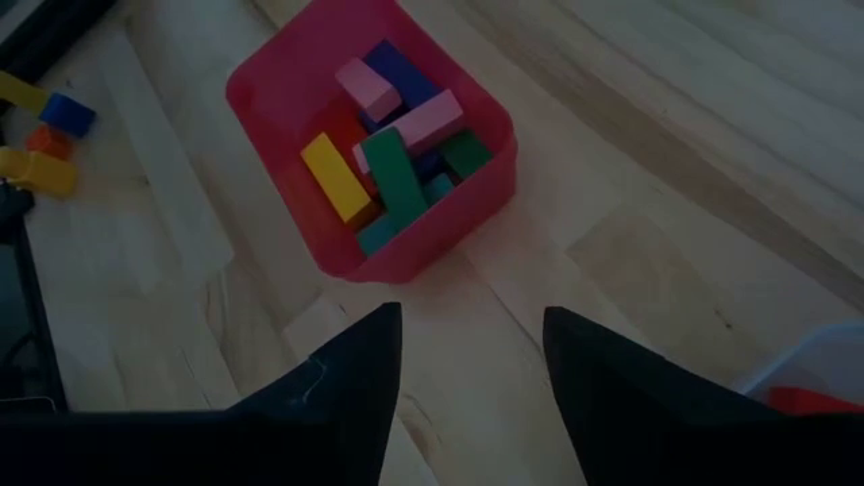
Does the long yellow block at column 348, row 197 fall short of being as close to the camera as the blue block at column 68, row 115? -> no
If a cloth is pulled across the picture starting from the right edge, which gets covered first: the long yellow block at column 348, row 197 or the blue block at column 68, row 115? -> the long yellow block
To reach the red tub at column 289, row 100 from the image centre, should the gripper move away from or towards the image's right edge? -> away from
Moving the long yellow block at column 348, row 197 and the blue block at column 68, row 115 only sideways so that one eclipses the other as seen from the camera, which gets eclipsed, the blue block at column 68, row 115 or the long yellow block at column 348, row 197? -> the blue block
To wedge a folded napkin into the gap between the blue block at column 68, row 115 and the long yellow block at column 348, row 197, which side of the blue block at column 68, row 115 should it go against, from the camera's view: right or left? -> right
